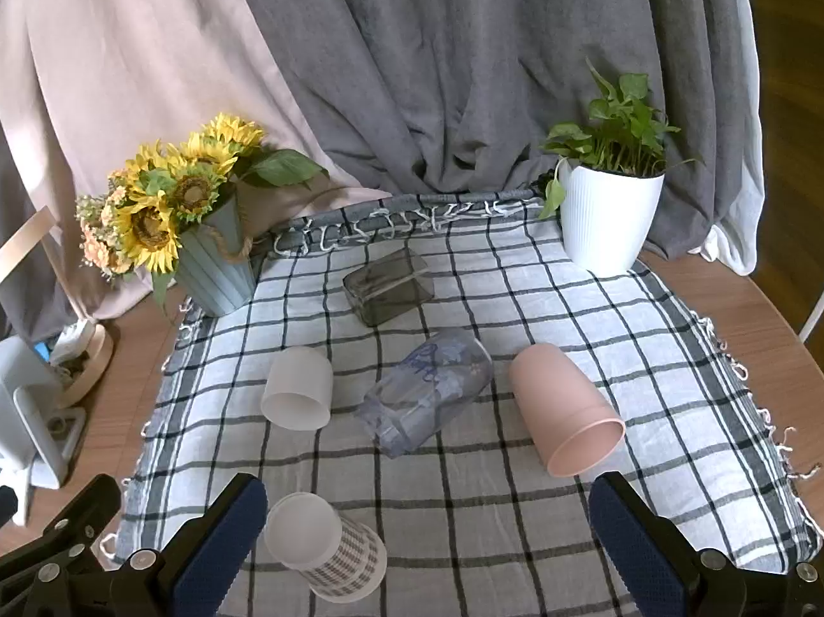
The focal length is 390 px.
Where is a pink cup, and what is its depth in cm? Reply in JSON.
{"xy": [565, 410], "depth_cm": 28.9}
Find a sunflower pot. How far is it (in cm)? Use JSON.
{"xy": [218, 270], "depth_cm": 47.1}
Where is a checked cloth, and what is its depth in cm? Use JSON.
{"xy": [485, 499], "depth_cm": 31.5}
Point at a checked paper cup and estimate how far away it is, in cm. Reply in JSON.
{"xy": [326, 547], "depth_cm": 21.5}
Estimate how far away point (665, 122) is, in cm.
39.1
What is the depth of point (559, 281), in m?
0.489
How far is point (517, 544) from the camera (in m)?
0.285
